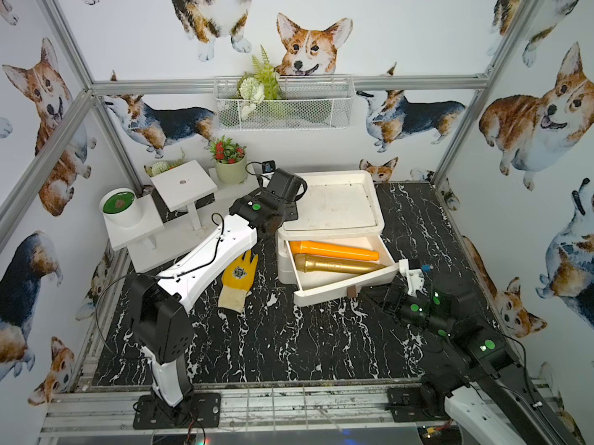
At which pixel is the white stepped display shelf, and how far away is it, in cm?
(146, 242), 100.5 cm
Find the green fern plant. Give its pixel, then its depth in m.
(263, 83), 0.824 m
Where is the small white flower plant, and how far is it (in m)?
(158, 167), 1.069 m
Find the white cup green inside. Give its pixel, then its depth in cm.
(122, 206), 86.9 cm
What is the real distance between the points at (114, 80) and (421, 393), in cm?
115.4
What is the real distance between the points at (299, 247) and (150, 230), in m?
0.436
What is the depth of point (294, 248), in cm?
81.1
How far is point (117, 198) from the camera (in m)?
0.898
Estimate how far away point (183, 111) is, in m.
1.040
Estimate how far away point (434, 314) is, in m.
0.615
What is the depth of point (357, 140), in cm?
114.4
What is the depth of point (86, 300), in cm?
92.4
